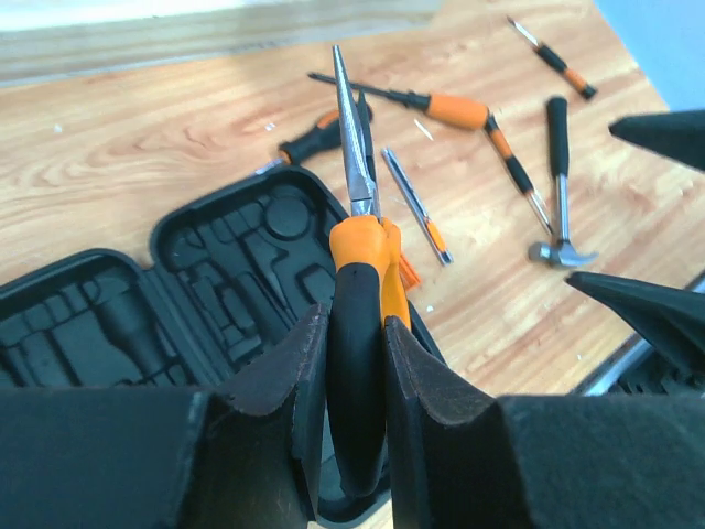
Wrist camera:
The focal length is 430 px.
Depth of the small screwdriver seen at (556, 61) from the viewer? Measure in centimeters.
The depth is 52.0 cm.

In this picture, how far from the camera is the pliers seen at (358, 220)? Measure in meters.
The depth is 0.159 m.

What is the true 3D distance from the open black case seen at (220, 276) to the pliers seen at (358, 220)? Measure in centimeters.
Best guess: 19.3 cm.

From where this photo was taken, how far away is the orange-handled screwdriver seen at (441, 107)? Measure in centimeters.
Its depth is about 43.1 cm.

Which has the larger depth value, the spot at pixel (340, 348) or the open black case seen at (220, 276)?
The open black case seen at (220, 276), I'd say.

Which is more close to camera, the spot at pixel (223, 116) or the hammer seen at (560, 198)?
The spot at pixel (223, 116), it seems.

